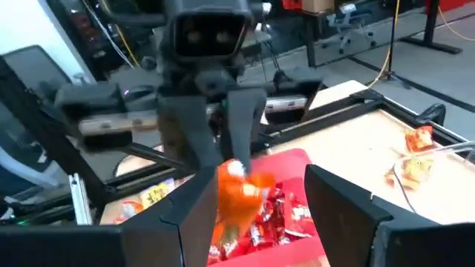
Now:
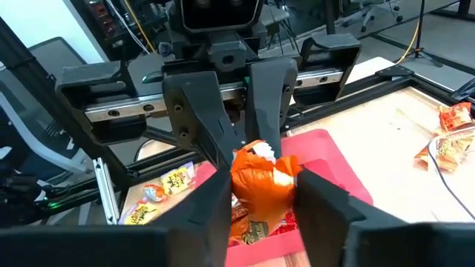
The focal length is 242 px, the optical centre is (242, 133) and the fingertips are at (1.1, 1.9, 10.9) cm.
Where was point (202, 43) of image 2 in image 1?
[189, 70]
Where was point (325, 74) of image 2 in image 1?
[293, 99]
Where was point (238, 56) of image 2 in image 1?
[220, 84]
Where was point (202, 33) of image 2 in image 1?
[191, 62]
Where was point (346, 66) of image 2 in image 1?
[309, 94]
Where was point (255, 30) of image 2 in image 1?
[235, 60]
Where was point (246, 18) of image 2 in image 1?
[228, 51]
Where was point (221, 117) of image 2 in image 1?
[205, 136]
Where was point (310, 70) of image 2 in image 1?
[282, 95]
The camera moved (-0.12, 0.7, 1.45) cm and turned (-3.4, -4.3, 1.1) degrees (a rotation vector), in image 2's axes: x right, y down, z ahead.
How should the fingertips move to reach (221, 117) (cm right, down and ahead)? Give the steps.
Same point in image 1: (205, 136)
Lens distortion: small
With the camera's turn undone = (205, 136) rotated by (3.4, 4.3, -1.1) degrees = (223, 122)
Disparity in y = 122 - 117 = 5 px, too small to triangulate
Depth by eye ≈ 12.9 cm
Right of the camera = (x - centre x) * depth / focal length = (221 - 242) * 12.9 / 242 = -1.1 cm
Down from the camera = (y - centre y) * depth / focal length = (117 - 133) * 12.9 / 242 = -0.9 cm
From the fingertips = (right, down, depth) - fingertips = (-1.1, -0.9, 12.9) - (1.1, 1.9, 10.9) = (-2.2, -2.8, 2.0) cm
Would closing now pinch that exact spot? no
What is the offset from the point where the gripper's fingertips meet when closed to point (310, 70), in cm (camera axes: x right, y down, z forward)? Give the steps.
Same point in image 1: (282, 95)
Lens distortion: small
With the camera's turn undone = (282, 95) rotated by (3.4, 4.3, -1.1) degrees = (301, 78)
Disparity in x = 301 - 310 = -9 px, too small to triangulate
Depth by eye ≈ 17.2 cm
Right of the camera = (x - centre x) * depth / focal length = (310 - 242) * 17.2 / 242 = 4.8 cm
Down from the camera = (y - centre y) * depth / focal length = (70 - 133) * 17.2 / 242 = -4.5 cm
From the fingertips = (right, down, depth) - fingertips = (4.8, -4.5, 17.2) - (1.1, 1.9, 10.9) = (3.7, -6.4, 6.3) cm
Would closing now pinch that exact spot? no
